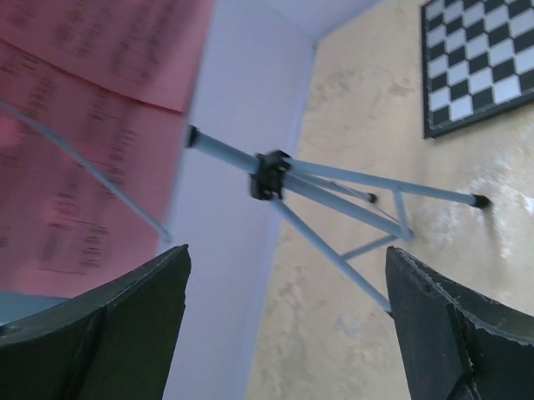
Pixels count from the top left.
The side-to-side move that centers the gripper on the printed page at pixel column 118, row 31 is 0.15 m to the left.
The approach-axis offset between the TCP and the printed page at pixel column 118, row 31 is 0.23 m.
